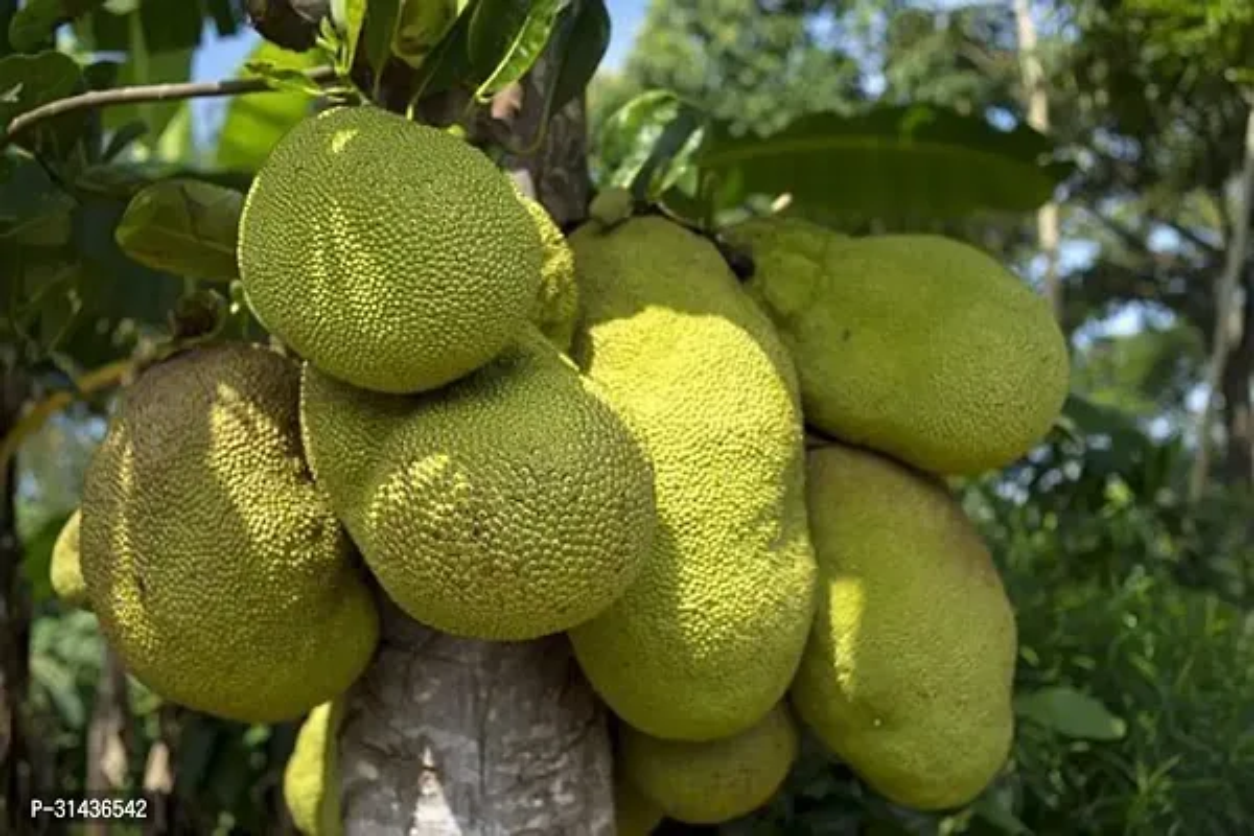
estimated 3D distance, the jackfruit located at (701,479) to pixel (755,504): 0.05 metres
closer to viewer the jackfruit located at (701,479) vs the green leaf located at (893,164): the jackfruit
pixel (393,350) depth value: 1.53 metres
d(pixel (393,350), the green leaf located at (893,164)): 1.25 metres
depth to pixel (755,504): 1.70 metres
